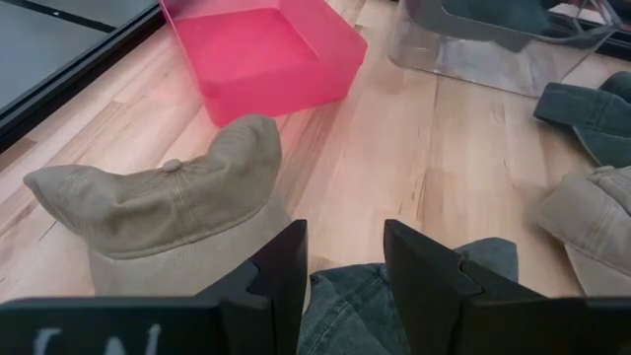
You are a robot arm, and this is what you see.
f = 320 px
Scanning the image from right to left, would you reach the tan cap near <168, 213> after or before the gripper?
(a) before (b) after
b
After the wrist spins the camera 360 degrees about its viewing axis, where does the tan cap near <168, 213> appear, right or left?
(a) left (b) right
a
